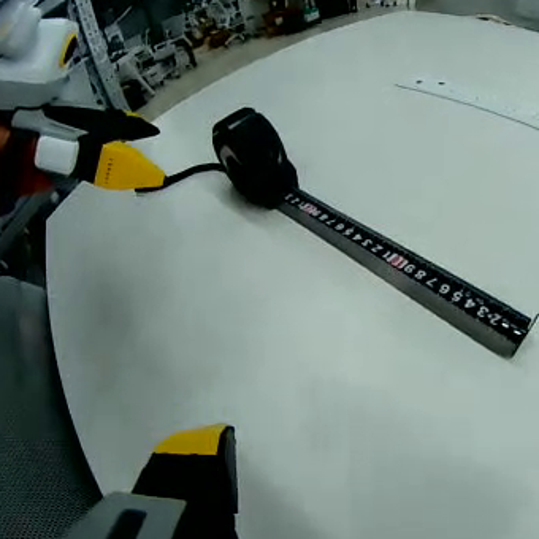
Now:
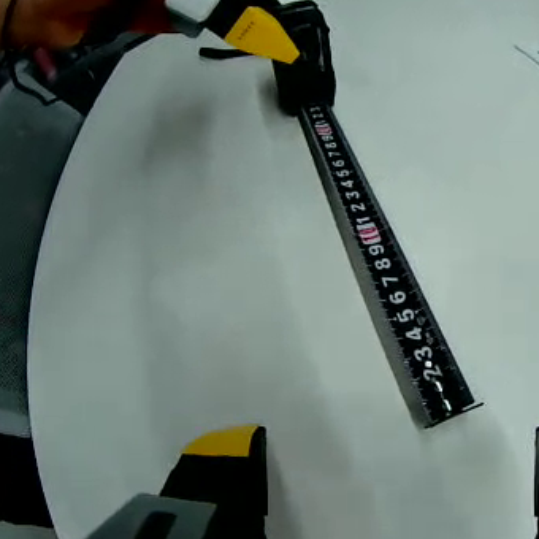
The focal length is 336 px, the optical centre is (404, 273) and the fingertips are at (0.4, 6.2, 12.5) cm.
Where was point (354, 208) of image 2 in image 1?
[375, 250]
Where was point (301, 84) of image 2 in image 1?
[266, 181]
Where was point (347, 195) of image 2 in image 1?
[364, 244]
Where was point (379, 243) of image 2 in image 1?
[408, 263]
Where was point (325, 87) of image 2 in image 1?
[288, 177]
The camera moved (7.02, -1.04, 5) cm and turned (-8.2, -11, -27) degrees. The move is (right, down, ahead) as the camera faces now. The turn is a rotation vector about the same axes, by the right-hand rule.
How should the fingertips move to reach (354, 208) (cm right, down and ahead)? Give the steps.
In image 1: (375, 250)
Lens distortion: small
Without the rotation = (375, 250) rotated by (8.2, 11, 27) degrees = (463, 206)
Disparity in x = 463 - 354 = 109 px
Pixels from centre = 463 - 404 = 59 px
Depth = (focal length * move right - pixels from centre * move ahead) / disparity = (336 * 7.02 - 59 * 5) / 109 = (2358.72 - 295) / 109 = 2063.72 / 109 = 18.9 cm
Right of the camera = (x - centre x) * depth / focal length = (354 - 404) * 18.9 / 336 = -2.8 cm
Down from the camera = (y - centre y) * depth / focal length = (208 - 273) * 18.9 / 336 = -3.7 cm
Offset = (right, down, depth) - fingertips = (-2.8, -3.7, 18.9) - (0.4, 6.2, 12.5) = (-3.2, -9.9, 6.4) cm
If I closed now, would that point be between the fingertips? no
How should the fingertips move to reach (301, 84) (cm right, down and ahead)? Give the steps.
In image 1: (266, 181)
Lens distortion: too large to triangulate
Depth by eye ≈ 22.0 cm
Right of the camera ≈ -7.9 cm
Down from the camera ≈ -14.5 cm
Offset = (right, down, depth) - fingertips = (-7.9, -14.5, 22.0) - (0.4, 6.2, 12.5) = (-8.3, -20.7, 9.5) cm
If I closed now, would that point be between the fingertips? no
